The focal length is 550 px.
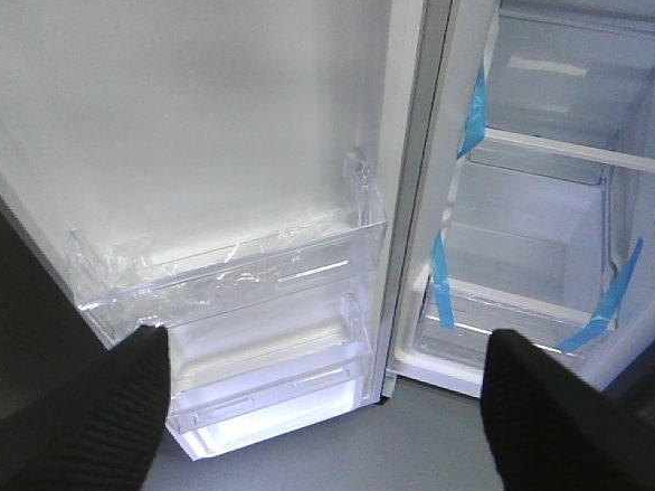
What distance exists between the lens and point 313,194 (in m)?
0.567

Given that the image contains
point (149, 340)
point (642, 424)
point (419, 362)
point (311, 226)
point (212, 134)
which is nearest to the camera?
point (642, 424)

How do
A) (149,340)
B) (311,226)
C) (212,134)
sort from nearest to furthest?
(149,340) → (212,134) → (311,226)

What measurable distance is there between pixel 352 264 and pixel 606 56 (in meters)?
0.704

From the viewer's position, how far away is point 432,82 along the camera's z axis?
1.616 ft

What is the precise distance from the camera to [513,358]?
104 millimetres

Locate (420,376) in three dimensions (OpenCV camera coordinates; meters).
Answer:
(0.201, 0.282, 1.203)

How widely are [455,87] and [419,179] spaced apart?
0.110 m

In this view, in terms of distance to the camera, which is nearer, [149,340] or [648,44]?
[149,340]

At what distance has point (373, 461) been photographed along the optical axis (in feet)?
3.786

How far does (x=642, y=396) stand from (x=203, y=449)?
2.366 ft

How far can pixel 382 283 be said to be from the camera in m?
0.747

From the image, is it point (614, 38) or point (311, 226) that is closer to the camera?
point (311, 226)

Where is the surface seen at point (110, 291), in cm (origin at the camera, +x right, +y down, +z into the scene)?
(-18.4, 3.9, 47.4)

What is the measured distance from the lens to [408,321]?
3.396ft

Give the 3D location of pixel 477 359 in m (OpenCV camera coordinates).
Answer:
(0.301, 0.228, 1.115)

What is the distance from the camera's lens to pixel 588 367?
0.963 m

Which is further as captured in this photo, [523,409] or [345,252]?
[345,252]

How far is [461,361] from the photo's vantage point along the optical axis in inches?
45.24

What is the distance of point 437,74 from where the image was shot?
1.601 feet

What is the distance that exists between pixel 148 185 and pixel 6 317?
1077 mm

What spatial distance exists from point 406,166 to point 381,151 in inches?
3.46

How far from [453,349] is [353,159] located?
0.697 meters
